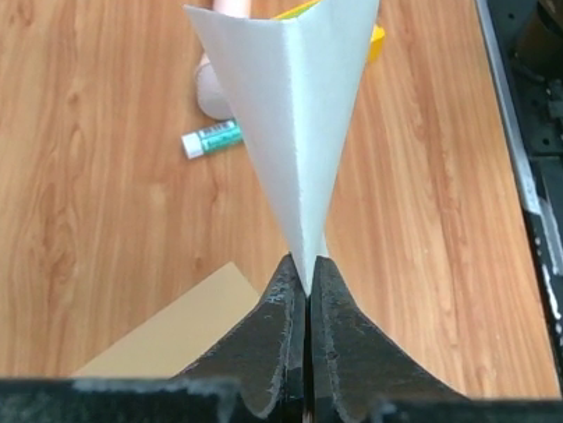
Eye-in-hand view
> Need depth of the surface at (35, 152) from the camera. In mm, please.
Approximately 492 mm.
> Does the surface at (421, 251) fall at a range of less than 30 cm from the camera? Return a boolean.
false
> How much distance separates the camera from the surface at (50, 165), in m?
About 0.488 m from the camera.
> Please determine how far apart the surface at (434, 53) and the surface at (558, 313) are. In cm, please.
Best guess: 25.6 cm.
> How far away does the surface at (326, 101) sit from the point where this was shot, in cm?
Close to 11.1 cm.
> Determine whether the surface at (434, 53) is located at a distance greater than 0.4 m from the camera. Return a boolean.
true
